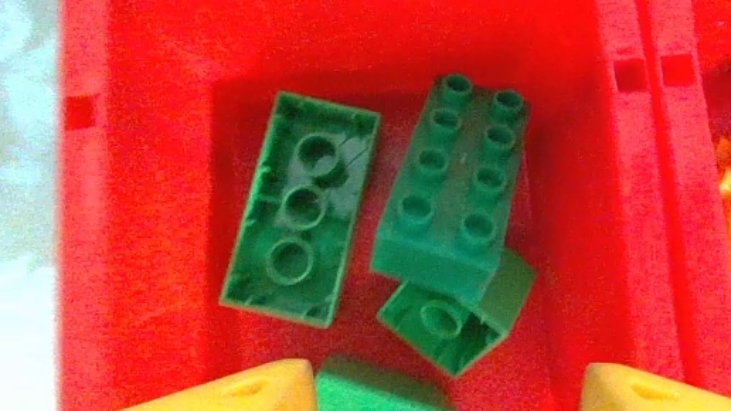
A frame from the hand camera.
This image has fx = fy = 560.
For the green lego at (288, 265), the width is 3.1 cm.
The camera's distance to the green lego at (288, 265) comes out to 16.2 cm.
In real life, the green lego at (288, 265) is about 6.3 cm long.
